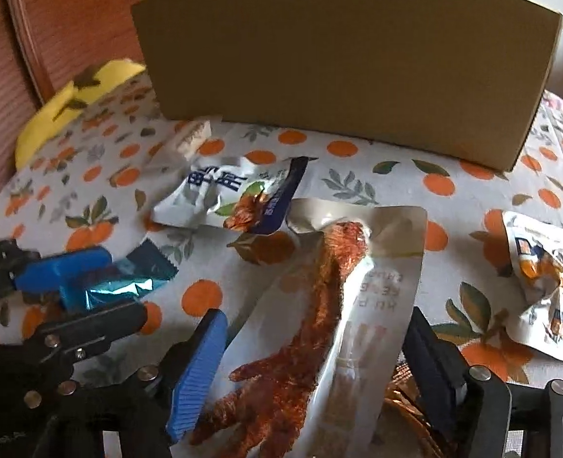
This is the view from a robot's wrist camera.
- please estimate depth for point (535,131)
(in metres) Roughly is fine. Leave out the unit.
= 0.20
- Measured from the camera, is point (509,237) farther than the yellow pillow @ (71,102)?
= No
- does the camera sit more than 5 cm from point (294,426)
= Yes
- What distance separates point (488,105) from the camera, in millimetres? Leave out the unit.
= 138
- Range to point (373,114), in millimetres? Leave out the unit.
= 183
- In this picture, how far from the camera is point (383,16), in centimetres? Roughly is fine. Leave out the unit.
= 13
